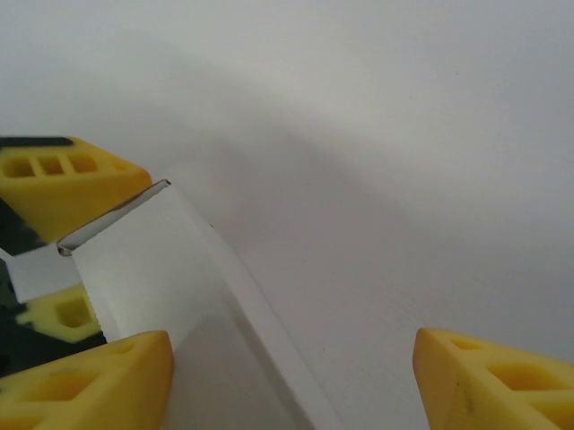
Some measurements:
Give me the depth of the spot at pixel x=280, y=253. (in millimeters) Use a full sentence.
In this image, the depth of the spot at pixel x=280, y=253 is roughly 197 mm.

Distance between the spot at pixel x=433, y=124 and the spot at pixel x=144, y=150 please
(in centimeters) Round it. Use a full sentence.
The real-world distance between the spot at pixel x=433, y=124 and the spot at pixel x=144, y=150 is approximately 19 cm.

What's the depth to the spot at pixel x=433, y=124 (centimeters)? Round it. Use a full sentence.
From the lens, the spot at pixel x=433, y=124 is about 20 cm away.

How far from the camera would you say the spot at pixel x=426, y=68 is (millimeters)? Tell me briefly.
The depth of the spot at pixel x=426, y=68 is 214 mm.

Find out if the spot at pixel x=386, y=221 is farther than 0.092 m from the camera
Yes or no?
Yes

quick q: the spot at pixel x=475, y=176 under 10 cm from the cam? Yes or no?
No

